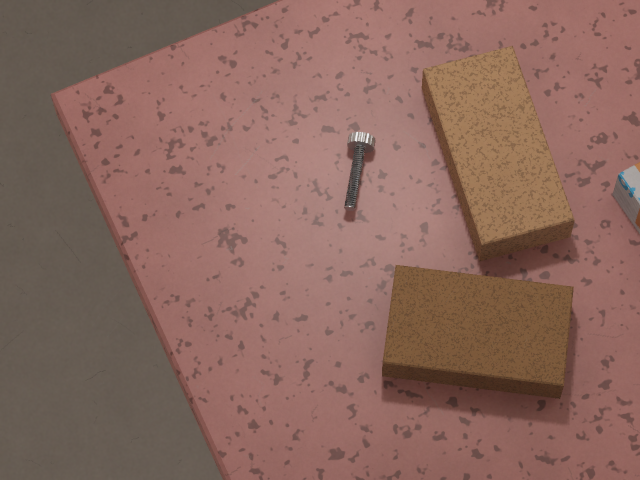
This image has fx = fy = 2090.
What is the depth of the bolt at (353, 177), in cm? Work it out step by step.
Actual span ≈ 4.1 cm
Edge pixels: (347, 209), (363, 133)
Apparent span = sqrt((363 - 347)^2 + (209 - 133)^2) = 78 px
Distance from the camera = focal length * actual span / apparent span = 2090 * 4.1 / 78 = 109.9 cm
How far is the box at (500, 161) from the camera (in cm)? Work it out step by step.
Actual span ≈ 10.5 cm
Edge pixels: (466, 58), (529, 247)
Apparent span = sqrt((529 - 466)^2 + (247 - 58)^2) = 199 px
Distance from the camera = focal length * actual span / apparent span = 2090 * 10.5 / 199 = 110.3 cm
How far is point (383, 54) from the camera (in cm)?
111.6
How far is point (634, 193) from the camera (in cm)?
105.2
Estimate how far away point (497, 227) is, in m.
1.051
